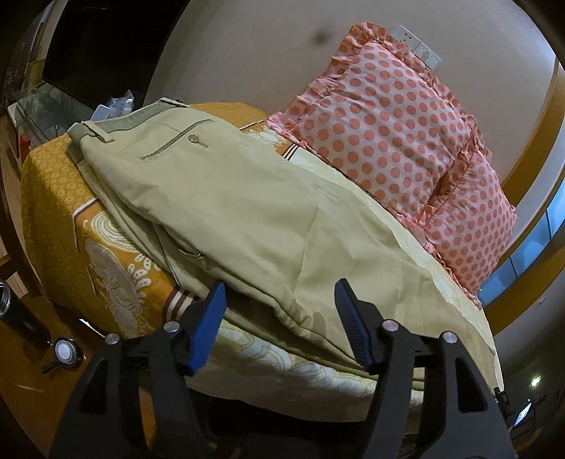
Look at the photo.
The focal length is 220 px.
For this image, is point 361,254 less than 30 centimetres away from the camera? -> yes
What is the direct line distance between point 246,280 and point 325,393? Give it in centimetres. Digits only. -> 11
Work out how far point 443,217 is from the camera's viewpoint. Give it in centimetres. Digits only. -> 53
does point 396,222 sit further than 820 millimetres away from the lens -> no
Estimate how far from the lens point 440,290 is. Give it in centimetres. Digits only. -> 37
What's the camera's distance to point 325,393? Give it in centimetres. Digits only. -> 13
